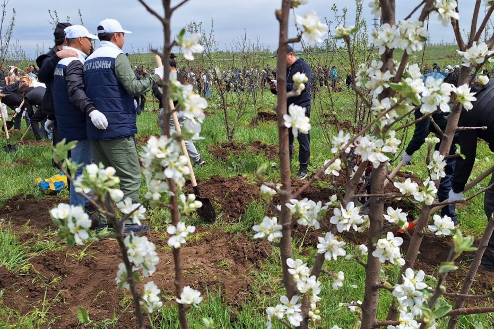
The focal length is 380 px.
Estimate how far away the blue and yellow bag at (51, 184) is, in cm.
477.7
